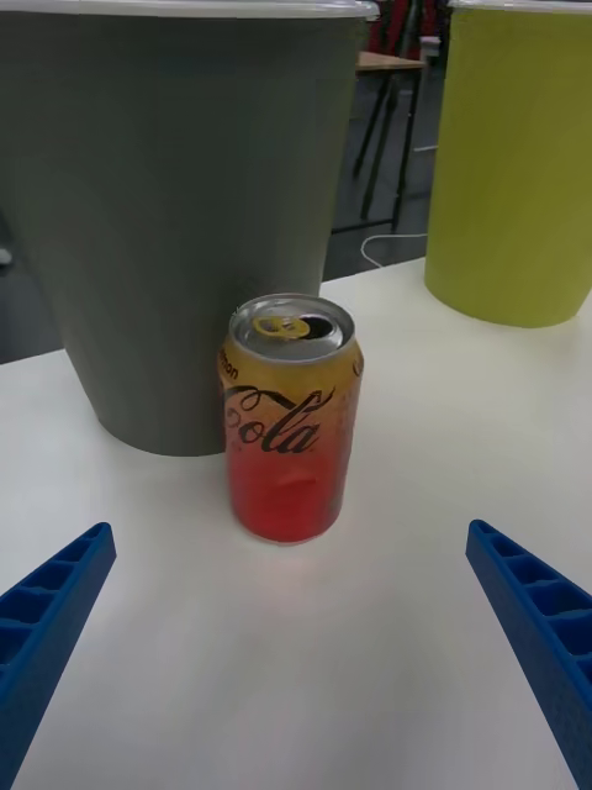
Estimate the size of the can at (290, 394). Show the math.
Physical span ≈ 12.8 cm
Opposite edges: (290, 294), (290, 541)
Span in pixels = 541 - 294 = 247 px
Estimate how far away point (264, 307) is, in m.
0.22
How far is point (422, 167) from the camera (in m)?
3.28
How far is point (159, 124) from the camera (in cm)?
17.3
